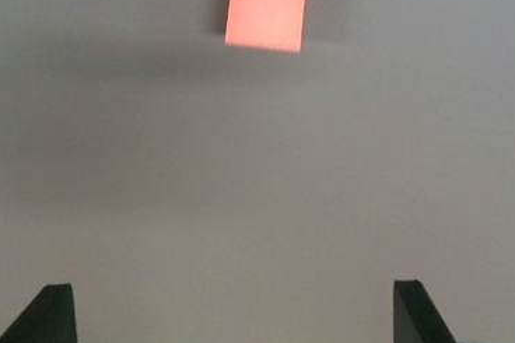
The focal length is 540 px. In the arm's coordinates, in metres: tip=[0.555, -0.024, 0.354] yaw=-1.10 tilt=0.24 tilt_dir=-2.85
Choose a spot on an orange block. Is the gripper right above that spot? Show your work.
Orange block: at (265, 9)
Spot straight below the gripper: (269, 38)
Gap right in the image ≈ -0.003 m
Gap up in the image ≈ 0.025 m
Image right, in the arm's axes = (cos(yaw), sin(yaw)) = (cos(-1.10), sin(-1.10)) = (0.454, -0.891)
Image up, in the arm's axes = (-sin(yaw), cos(yaw)) = (0.891, 0.454)
Move = gap right · image right + gap up · image up = -0.003 · (0.454, -0.891) + 0.025 · (0.891, 0.454) = (0.021, 0.014) m
New position = tip + move = (0.555, -0.024) + (0.021, 0.014) = (0.576, -0.010) m
Distance to move = √(0.021² + 0.014²) = 0.025 m
Lined up (within 0.02 m)? 0.025 ≥ 0.02, so no
